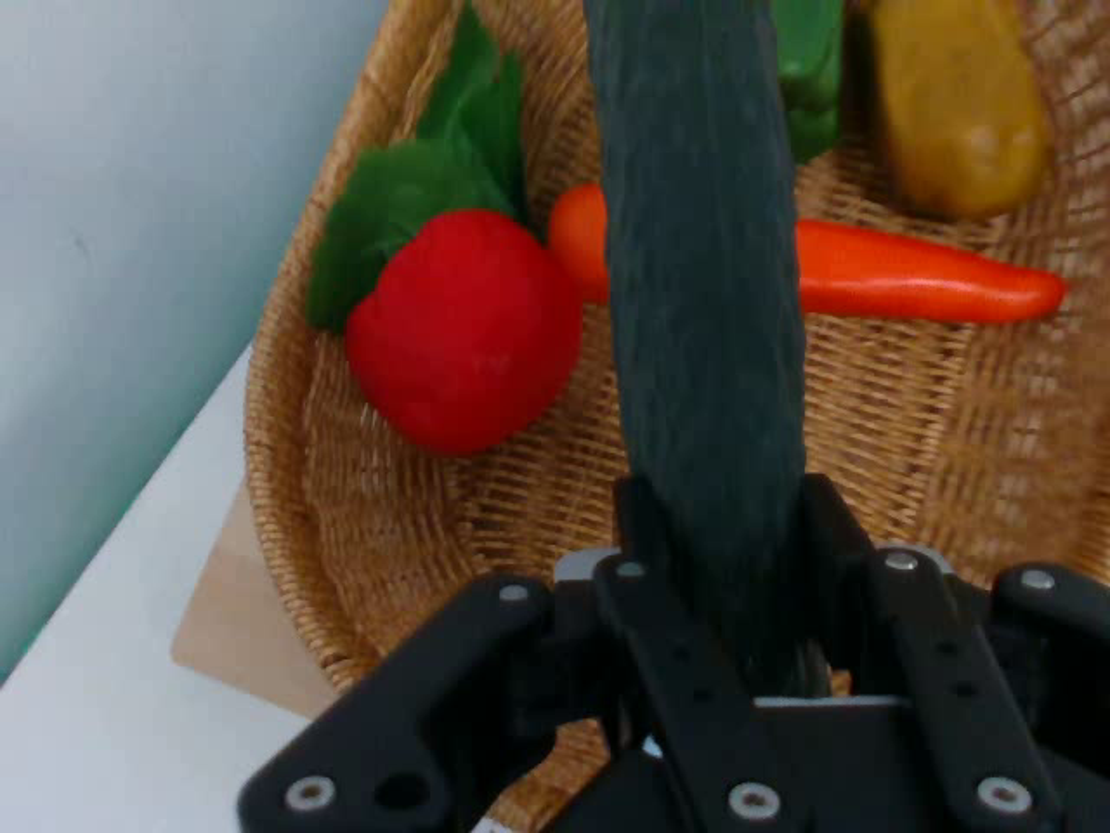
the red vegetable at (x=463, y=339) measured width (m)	0.08
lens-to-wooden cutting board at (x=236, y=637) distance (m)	0.39
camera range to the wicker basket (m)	0.36
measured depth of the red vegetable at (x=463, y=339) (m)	0.34
